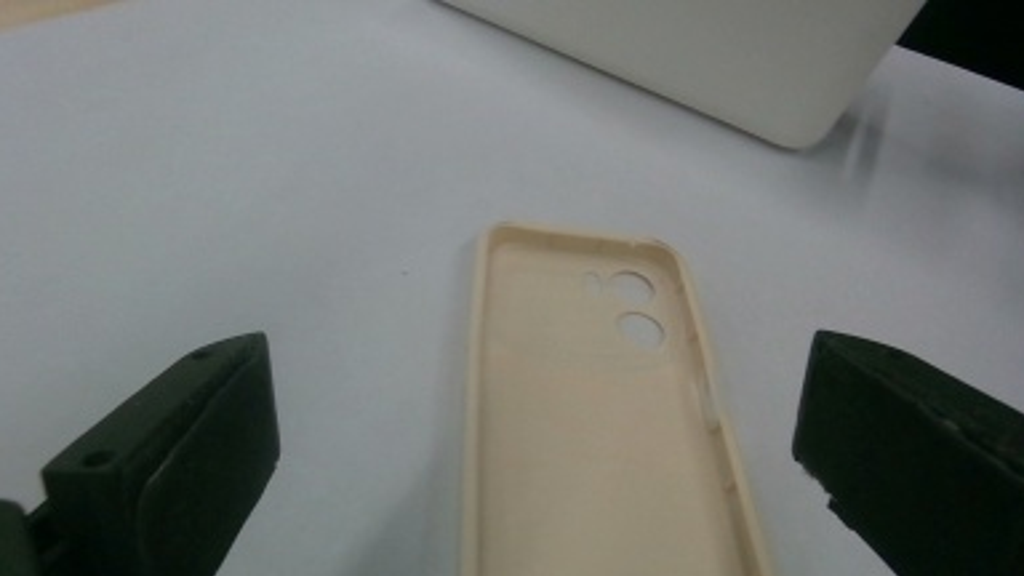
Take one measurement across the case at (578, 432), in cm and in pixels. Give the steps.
Physical span ≈ 8.4 cm
Endpoints: (468, 432), (729, 432)
Apparent span = 729 - 468 = 261 px
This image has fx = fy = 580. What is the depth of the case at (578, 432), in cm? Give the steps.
Depth = focal length * physical span / apparent span = 580 * 8.4 / 261 = 18.7 cm
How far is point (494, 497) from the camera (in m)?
0.17
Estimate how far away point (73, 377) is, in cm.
17.0
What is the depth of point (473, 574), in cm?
15.1
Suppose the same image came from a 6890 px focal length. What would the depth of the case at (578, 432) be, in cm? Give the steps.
Depth = focal length * physical span / apparent span = 6890 * 8.4 / 261 = 221.7 cm
